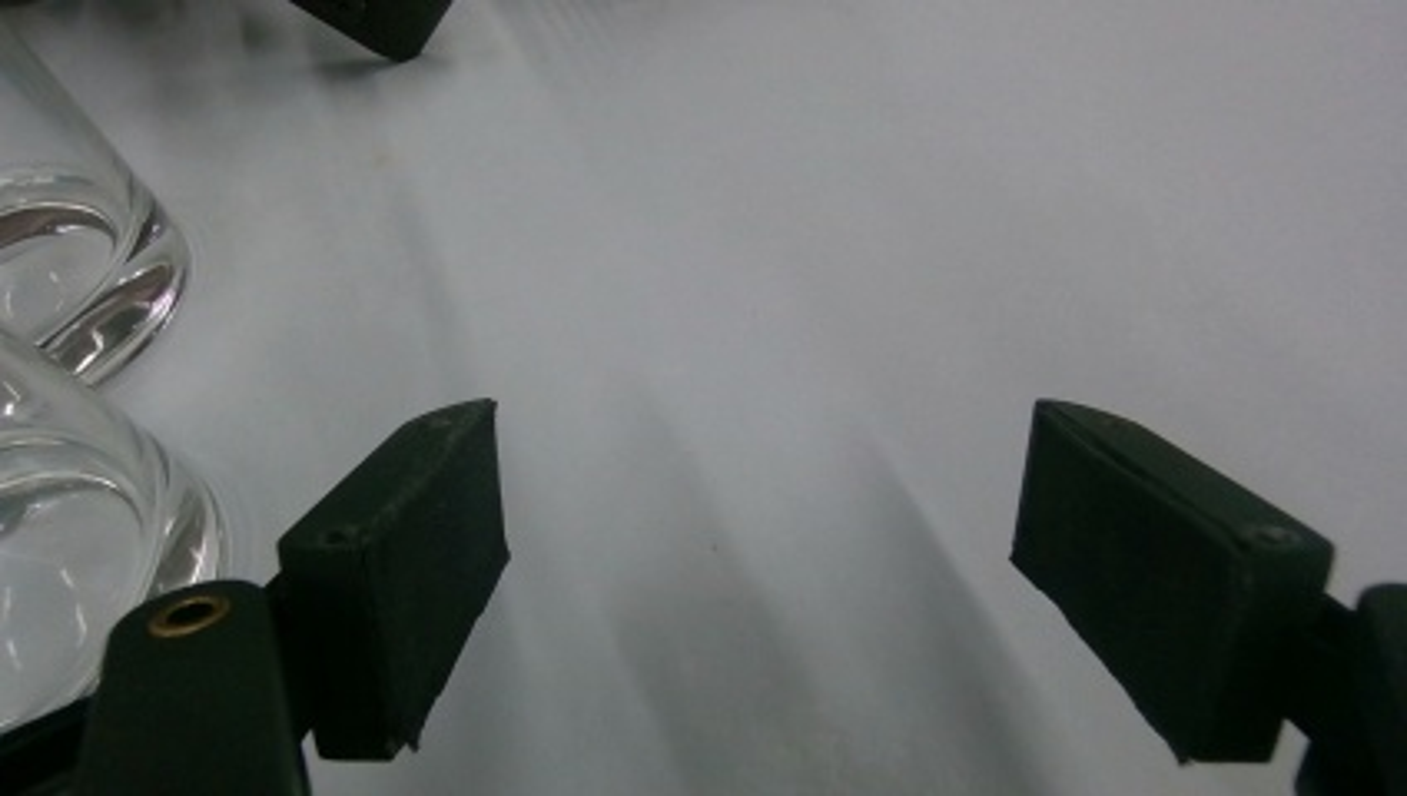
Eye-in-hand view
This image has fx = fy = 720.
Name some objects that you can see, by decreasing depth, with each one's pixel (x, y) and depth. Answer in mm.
clear drinking glass: [94, 266], 155 mm
clear drinking glass: [97, 519], 128 mm

